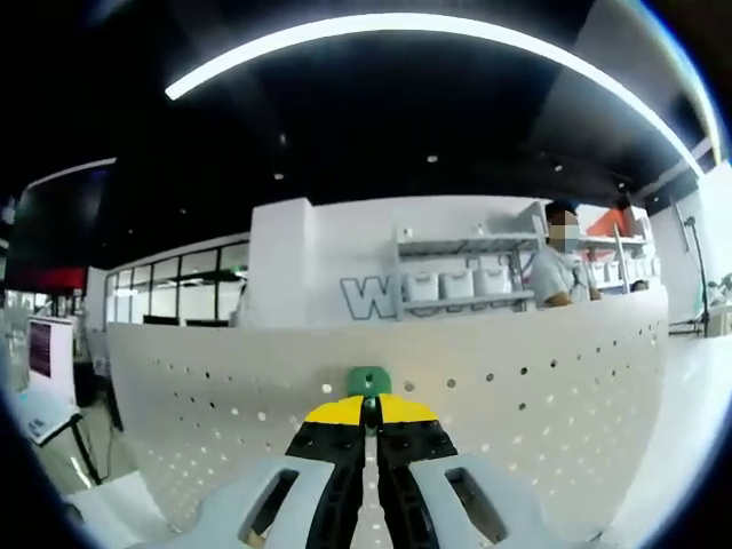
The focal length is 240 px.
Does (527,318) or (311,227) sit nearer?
(527,318)

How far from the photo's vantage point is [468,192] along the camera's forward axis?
2.645 m

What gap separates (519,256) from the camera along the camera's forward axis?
2.470m

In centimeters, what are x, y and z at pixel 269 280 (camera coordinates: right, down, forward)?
(-110.4, -2.8, 249.3)

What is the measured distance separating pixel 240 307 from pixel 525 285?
3.080 metres

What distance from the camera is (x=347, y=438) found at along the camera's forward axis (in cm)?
7.0

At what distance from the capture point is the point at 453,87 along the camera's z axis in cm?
130.8

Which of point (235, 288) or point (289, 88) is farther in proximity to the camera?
point (235, 288)

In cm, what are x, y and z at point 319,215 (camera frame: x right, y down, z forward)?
(-62.2, -83.1, 285.0)

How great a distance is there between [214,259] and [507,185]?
4381 millimetres

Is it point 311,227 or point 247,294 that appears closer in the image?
point 247,294

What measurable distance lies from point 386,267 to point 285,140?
1.690 m

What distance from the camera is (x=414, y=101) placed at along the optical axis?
1.478 m

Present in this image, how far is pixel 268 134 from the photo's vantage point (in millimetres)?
1701

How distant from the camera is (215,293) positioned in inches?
128.48

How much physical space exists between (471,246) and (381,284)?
1.054 meters

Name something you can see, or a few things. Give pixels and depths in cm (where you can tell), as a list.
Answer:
- person (557, 269)
- green hook (370, 382): 12.6 cm
- plate (549, 389): 12.3 cm

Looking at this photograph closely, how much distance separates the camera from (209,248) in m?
3.379
